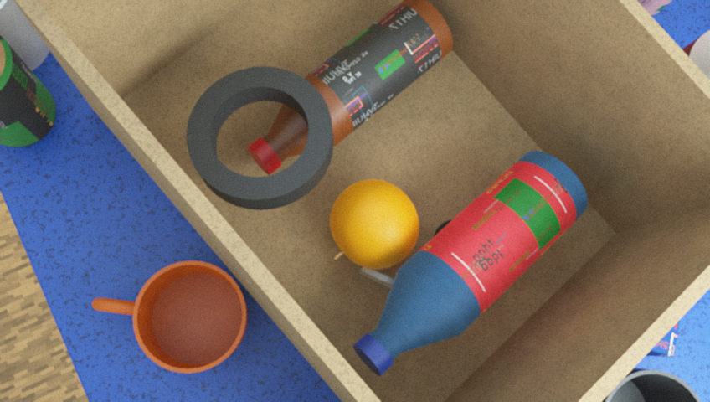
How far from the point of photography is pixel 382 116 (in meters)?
0.642

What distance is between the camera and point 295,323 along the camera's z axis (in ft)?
1.256

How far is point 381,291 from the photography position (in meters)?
0.611

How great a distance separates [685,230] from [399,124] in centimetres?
25.7

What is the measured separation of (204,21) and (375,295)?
27.9cm

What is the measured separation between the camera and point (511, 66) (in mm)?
602

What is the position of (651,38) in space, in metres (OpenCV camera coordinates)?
(0.191, -0.104, 0.449)

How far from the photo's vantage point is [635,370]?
0.550m

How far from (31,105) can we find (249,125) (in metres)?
0.177

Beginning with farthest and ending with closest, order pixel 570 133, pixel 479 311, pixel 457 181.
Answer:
pixel 457 181, pixel 570 133, pixel 479 311

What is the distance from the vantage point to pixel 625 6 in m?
0.449

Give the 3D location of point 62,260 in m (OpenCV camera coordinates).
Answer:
(-0.244, 0.050, 0.583)

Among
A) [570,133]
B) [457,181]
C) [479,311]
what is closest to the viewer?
[479,311]

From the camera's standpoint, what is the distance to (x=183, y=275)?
58.4cm

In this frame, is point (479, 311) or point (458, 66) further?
point (458, 66)

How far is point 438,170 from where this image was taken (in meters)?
0.639

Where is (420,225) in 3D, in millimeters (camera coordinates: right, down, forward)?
(59, 22, 627)

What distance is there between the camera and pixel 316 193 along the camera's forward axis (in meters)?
0.620

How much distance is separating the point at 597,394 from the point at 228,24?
1.452 ft

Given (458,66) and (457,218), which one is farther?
(458,66)

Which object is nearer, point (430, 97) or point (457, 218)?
point (457, 218)

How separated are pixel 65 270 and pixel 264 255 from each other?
0.164m

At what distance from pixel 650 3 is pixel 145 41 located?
46.3 centimetres
